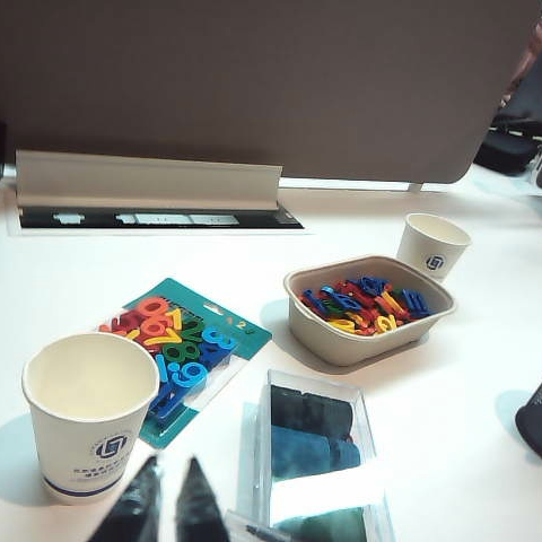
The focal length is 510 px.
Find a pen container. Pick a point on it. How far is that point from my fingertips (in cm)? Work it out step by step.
Where the fingertips would meet: pixel (171, 477), depth ≈ 9.5 cm
Pen container: pixel (318, 479), depth ≈ 32.0 cm
Ahead = object depth - fingertip depth = 32.0 - 9.5 = 22.5 cm
Right of the fingertips ≈ 7.0 cm
Down from the fingertips ≈ 9.1 cm
Total distance = √(ahead² + right² + down²) = √(22.5² + 7.0² + 9.1²) = 25.3 cm
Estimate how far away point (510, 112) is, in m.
1.359
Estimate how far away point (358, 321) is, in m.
0.504
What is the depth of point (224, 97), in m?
0.699
